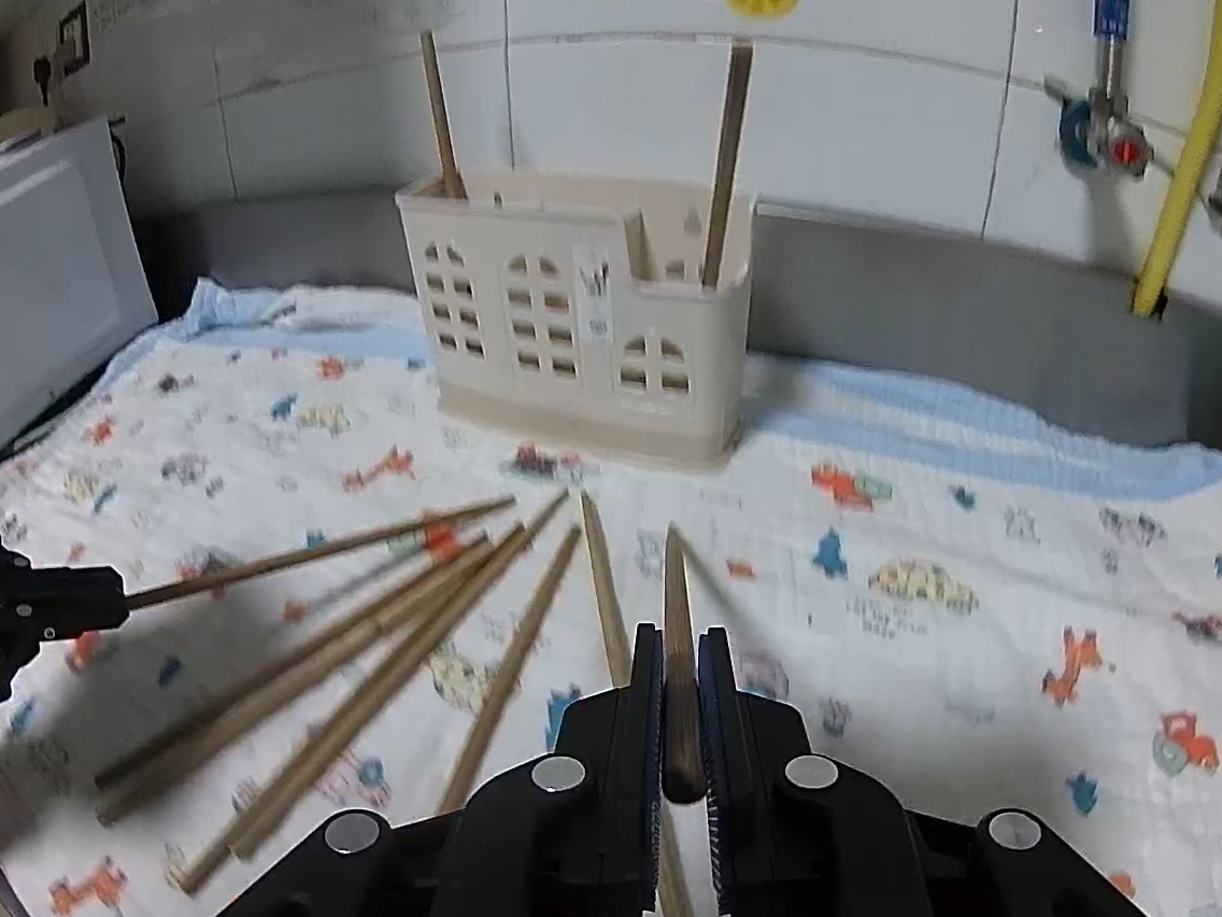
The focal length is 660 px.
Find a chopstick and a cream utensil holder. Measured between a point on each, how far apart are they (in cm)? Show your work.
Chopstick: pixel (479, 508), depth ≈ 33.8 cm
Cream utensil holder: pixel (568, 313), depth ≈ 32.5 cm
Offset in the image plane ≈ 11.0 cm
Depth offset = 33.8 − 32.5 = 1.3 cm
Distance = √(offset in the image plane² + depth offset²) = √(11.0² + 1.3²) = 11.1 cm
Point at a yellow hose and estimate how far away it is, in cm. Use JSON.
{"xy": [1160, 270], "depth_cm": 32.8}
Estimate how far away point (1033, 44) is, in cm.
28.9
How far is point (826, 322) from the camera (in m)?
0.42
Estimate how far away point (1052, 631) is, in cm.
27.3
